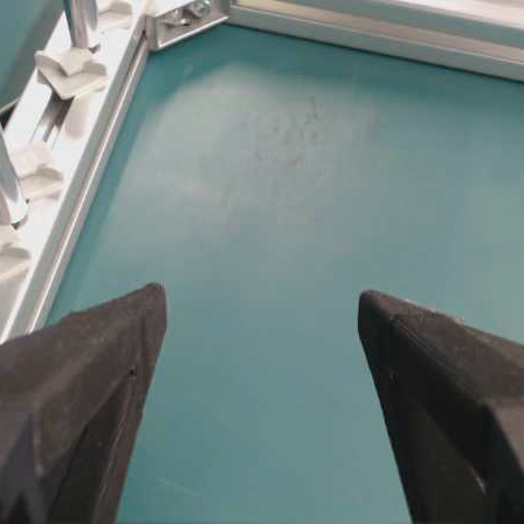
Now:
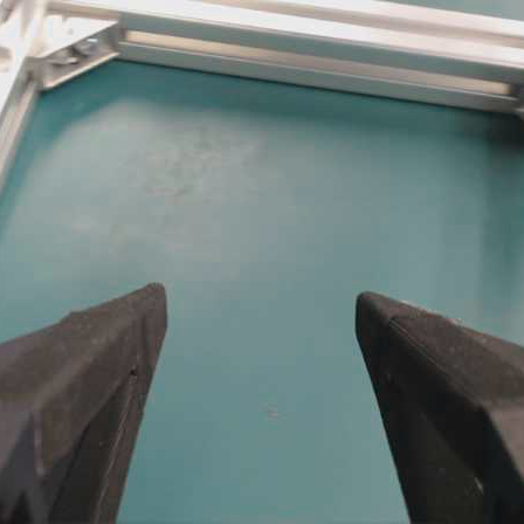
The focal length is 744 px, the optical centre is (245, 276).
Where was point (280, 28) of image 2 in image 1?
out of view
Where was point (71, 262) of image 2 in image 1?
[182, 225]
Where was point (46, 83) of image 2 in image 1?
[158, 43]
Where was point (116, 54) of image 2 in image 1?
[226, 18]
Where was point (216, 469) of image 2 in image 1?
[329, 442]
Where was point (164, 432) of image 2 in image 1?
[276, 400]
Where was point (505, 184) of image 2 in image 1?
out of view
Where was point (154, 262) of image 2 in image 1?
[265, 230]
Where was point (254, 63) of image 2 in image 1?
[367, 35]
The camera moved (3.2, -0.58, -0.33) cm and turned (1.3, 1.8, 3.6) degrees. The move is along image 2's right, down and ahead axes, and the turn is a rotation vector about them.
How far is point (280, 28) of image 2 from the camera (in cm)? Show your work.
Match in image 1: out of view, so can't triangulate
Depth ≈ 31.2 cm
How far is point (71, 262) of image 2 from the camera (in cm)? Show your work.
Match in image 1: (182, 225)
Lens distortion: small
Without the rotation = (182, 225) rotated by (-1.3, -1.8, -3.6) degrees = (156, 247)
Disparity in x = 156 − 71 = 85 px
Pixels from centre = 156 − 245 = -89 px
Depth = (focal length × move right − pixels from centre × move ahead) ÷ disparity = (744 × 3.2 − (-89) × (-0.33)) ÷ 85 = (2380.8 − 29.37) ÷ 85 = 2351.43 ÷ 85 = 27.7 cm
